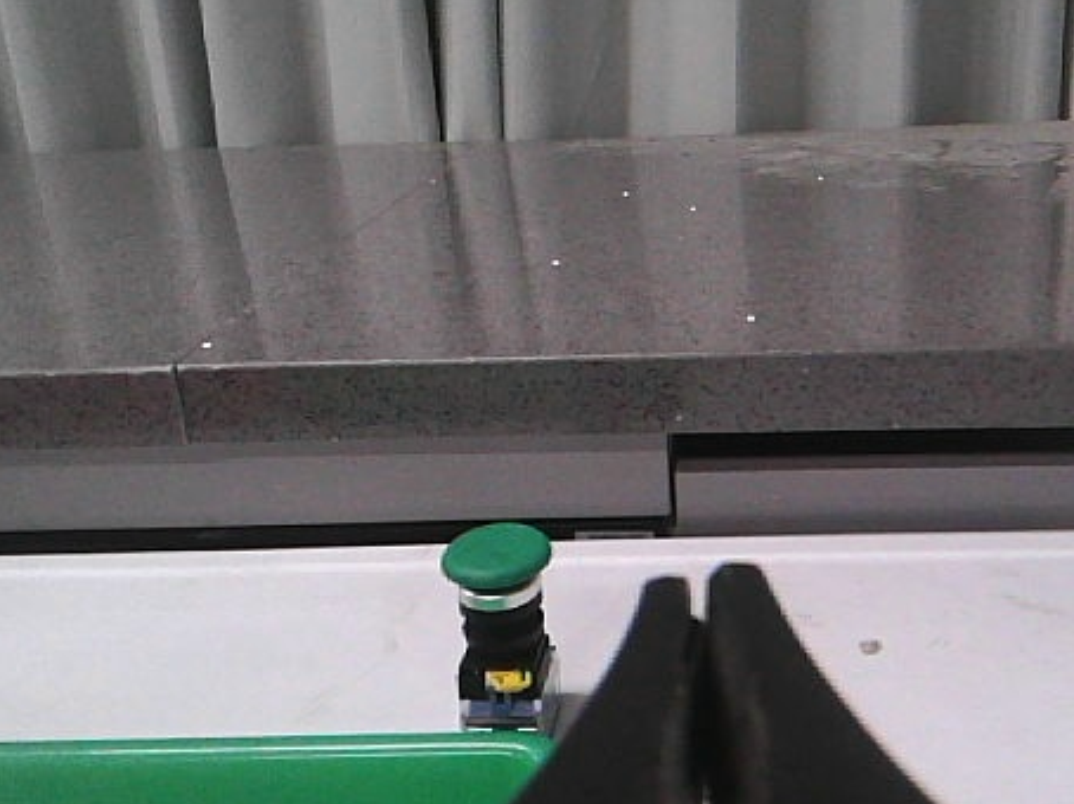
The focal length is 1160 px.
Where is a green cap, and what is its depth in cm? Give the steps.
Pixel: (495, 556)
Endpoints: (443, 556), (550, 556)
Span in the image = 550 - 443 = 107 px
Physical span ~ 3.8 cm
Distance = focal length * physical span / span in the image = 1160 * 3.8 / 107 = 41.2 cm
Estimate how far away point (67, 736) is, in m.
0.448
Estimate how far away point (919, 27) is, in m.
1.111
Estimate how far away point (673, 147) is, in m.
1.068
